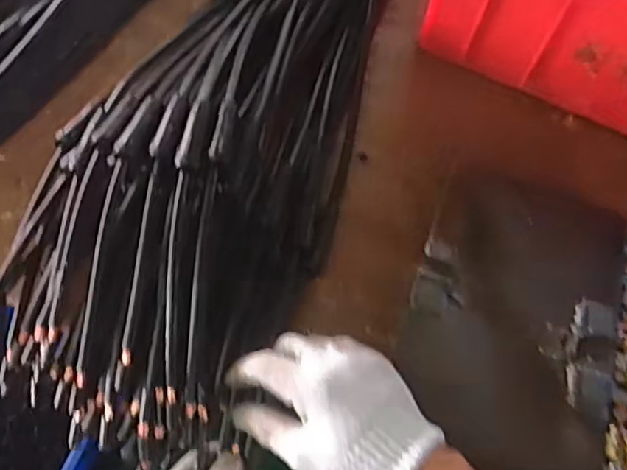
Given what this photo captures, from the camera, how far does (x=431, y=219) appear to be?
55.6 centimetres

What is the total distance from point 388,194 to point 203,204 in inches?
7.83

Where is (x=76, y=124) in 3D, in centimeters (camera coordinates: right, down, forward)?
(-22.2, -10.1, 53.9)

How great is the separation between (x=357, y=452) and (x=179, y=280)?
7.11 inches

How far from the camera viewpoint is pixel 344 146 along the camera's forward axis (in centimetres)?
60.7

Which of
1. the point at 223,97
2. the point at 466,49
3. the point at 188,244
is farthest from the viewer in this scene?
the point at 466,49

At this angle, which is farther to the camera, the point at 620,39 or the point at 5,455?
the point at 5,455

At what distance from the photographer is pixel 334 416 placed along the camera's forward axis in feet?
1.298

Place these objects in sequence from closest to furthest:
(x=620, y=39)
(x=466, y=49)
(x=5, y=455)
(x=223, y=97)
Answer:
(x=223, y=97) < (x=620, y=39) < (x=466, y=49) < (x=5, y=455)

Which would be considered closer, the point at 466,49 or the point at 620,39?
the point at 620,39

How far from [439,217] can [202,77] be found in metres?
0.254

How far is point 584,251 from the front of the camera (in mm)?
556

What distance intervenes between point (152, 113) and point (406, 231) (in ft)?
0.824

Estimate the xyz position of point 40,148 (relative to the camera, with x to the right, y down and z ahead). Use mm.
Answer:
(-270, -84, 568)

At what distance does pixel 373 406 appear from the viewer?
40.4cm

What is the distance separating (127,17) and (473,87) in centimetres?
39.9

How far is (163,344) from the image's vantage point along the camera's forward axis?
1.407 ft

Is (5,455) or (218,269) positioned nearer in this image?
(218,269)

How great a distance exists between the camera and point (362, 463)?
0.386 meters

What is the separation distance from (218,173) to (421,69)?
33.5 centimetres

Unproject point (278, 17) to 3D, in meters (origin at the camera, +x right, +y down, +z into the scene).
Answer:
(-0.039, -0.227, 0.629)

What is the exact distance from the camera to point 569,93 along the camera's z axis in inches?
25.91

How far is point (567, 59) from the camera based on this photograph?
631mm
